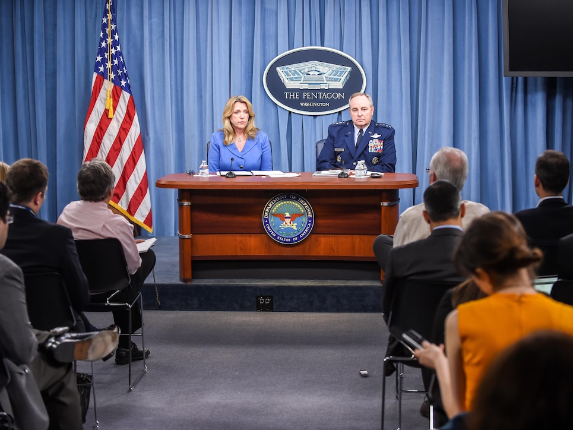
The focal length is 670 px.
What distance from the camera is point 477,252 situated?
1631 mm

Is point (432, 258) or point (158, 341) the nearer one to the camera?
point (432, 258)

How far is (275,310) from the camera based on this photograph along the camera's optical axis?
4761mm

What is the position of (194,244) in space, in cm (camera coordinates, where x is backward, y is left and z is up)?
(-465, 64, -21)

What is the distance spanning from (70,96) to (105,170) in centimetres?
372

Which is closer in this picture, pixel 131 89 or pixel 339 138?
pixel 339 138

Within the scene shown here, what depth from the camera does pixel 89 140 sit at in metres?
6.10

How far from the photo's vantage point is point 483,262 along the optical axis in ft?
5.33

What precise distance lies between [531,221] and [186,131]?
417 cm

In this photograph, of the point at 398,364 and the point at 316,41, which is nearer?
the point at 398,364

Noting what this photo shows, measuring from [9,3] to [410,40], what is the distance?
13.2ft

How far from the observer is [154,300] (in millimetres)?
4801

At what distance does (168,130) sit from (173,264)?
178 centimetres

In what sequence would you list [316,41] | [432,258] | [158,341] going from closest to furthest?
[432,258] → [158,341] → [316,41]

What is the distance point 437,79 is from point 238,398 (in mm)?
4273

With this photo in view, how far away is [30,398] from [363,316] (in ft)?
9.41

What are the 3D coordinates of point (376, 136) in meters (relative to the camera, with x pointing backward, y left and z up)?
(-5.43, -0.73, 0.64)

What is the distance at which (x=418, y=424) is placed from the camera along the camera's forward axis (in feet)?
10.1

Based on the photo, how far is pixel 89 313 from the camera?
4.79 m

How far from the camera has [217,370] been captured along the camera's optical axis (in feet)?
12.1

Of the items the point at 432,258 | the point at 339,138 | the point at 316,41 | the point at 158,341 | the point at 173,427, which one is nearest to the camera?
the point at 432,258

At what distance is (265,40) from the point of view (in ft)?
21.5

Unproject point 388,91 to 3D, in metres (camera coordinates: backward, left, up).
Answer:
(-6.57, -1.00, 1.21)
